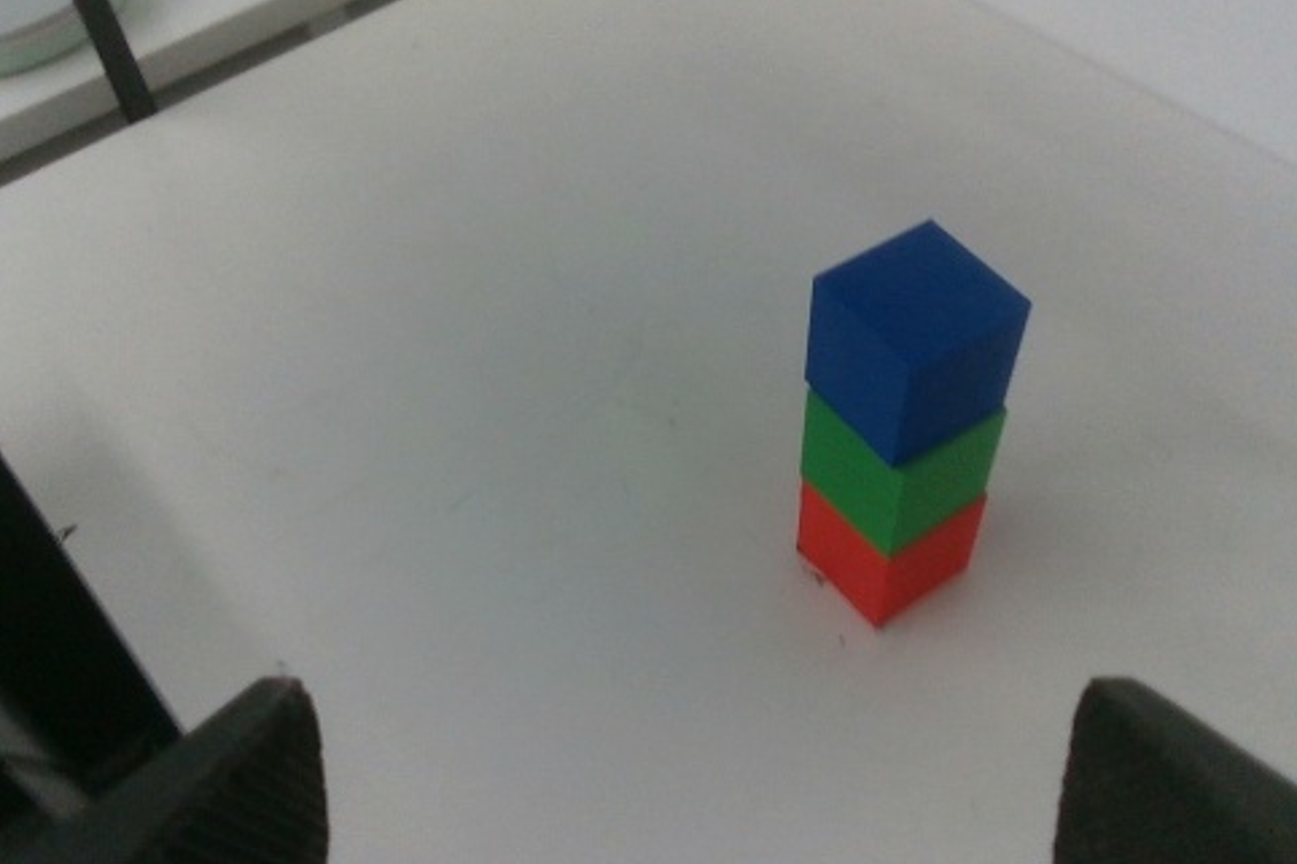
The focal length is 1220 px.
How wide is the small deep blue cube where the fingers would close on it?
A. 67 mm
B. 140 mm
A. 67 mm
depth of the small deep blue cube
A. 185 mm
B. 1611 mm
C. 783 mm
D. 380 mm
D. 380 mm
